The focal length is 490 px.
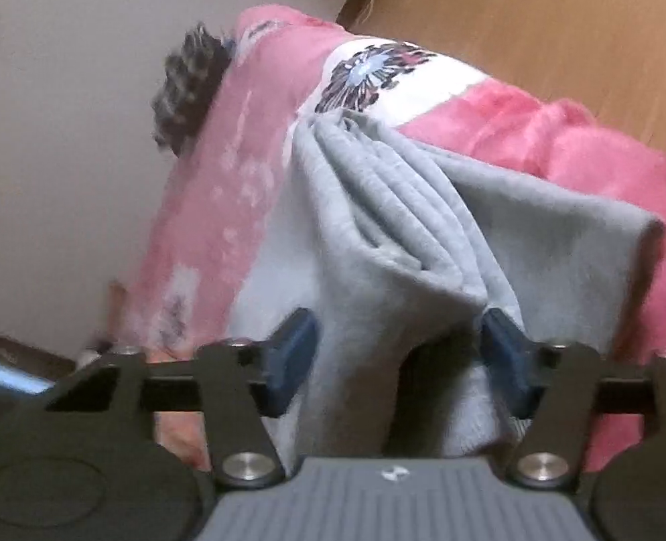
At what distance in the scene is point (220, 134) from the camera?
2.577ft

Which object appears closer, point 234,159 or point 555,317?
point 555,317

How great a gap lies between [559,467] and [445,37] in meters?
1.365

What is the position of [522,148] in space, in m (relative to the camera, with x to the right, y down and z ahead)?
(0.093, -0.059, 0.227)

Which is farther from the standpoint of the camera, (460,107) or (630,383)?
(460,107)

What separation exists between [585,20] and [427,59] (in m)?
0.673

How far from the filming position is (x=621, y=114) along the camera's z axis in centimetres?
68.7

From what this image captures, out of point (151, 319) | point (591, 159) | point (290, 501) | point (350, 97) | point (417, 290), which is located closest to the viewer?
point (290, 501)

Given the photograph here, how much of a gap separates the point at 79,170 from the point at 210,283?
159.1 cm

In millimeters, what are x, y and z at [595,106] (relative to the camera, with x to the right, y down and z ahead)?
(449, -278, 741)

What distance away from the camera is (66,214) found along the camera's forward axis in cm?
192.8

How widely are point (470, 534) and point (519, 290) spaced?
11.0cm

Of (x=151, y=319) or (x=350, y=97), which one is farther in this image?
(x=151, y=319)

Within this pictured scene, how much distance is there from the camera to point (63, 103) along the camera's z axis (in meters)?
1.673

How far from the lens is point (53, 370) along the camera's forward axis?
90.42 inches

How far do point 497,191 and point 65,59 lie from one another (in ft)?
6.359

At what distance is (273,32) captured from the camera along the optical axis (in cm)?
73.0

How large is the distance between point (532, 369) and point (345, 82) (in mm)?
364

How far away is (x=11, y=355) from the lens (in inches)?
86.27

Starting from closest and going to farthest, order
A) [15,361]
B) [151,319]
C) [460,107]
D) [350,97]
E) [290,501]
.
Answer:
1. [290,501]
2. [460,107]
3. [350,97]
4. [151,319]
5. [15,361]

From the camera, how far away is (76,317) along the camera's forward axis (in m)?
2.217

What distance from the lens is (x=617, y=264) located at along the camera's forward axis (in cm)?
13.1

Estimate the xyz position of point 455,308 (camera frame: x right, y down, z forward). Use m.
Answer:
(0.033, 0.010, 0.131)
